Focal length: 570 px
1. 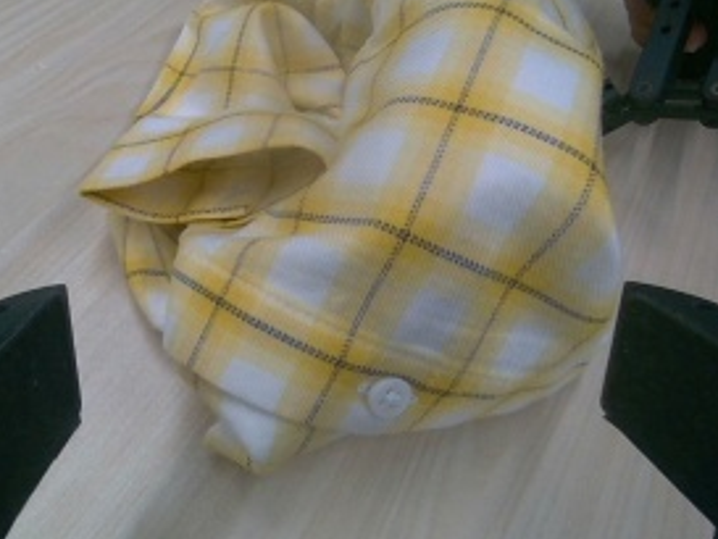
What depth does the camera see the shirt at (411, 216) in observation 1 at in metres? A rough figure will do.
0.11m.
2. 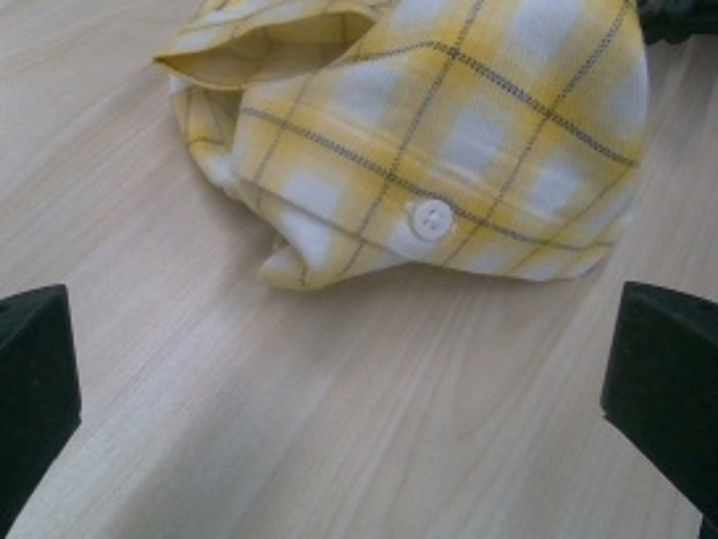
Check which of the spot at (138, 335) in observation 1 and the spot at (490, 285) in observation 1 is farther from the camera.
The spot at (138, 335) in observation 1.
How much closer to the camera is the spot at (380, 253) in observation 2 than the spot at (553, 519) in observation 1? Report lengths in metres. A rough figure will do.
0.03m.
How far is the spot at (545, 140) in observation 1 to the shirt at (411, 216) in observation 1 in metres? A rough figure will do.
0.03m.
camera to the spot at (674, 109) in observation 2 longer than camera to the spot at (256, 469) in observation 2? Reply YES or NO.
YES.
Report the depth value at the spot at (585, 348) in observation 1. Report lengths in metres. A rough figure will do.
0.15m.
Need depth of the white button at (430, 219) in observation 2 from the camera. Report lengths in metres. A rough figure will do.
0.14m.
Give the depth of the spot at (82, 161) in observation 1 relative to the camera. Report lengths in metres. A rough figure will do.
0.19m.
